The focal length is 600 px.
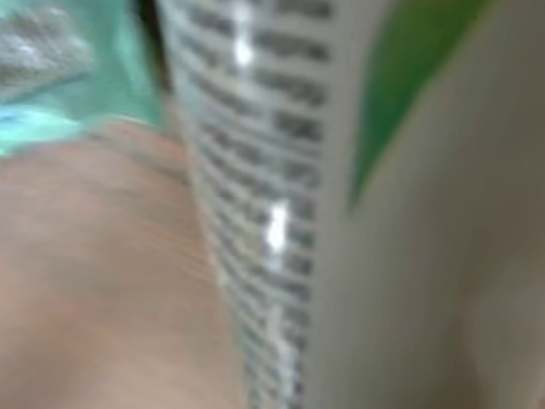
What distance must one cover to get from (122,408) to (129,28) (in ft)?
0.44

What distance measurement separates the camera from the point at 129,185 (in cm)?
14.8

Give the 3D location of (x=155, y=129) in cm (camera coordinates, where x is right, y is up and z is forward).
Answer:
(-2.5, 1.6, 13.4)

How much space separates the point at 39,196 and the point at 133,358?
5.3cm

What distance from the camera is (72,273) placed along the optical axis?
18.1cm

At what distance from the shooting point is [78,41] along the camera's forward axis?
0.11 metres

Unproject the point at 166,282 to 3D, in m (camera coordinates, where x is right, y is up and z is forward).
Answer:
(-0.026, -0.020, 0.157)

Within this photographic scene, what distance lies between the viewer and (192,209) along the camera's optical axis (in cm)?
13.9

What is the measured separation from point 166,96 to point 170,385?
91 millimetres

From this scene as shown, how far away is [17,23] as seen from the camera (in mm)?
109

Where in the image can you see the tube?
(396, 118)

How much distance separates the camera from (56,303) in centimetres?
19.4

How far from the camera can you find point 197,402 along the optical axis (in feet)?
0.57

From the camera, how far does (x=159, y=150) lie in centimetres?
13.7

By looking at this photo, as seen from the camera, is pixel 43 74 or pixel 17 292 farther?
pixel 17 292

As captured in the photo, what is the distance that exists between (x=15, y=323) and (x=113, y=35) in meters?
0.14
